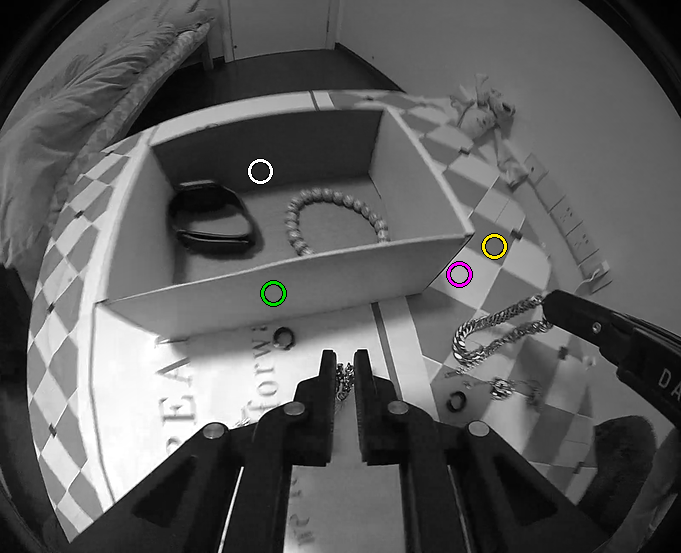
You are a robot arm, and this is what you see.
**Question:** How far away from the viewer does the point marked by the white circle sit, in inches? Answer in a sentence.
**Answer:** It's roughly 7.1 in from the lens.

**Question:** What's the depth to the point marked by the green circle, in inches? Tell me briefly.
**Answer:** Around 4.6 in.

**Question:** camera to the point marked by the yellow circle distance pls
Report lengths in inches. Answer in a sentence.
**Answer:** The camera is 7.8 in from the point marked by the yellow circle.

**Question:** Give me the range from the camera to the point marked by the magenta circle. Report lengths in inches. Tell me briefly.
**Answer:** Estimated at 7.2 in.

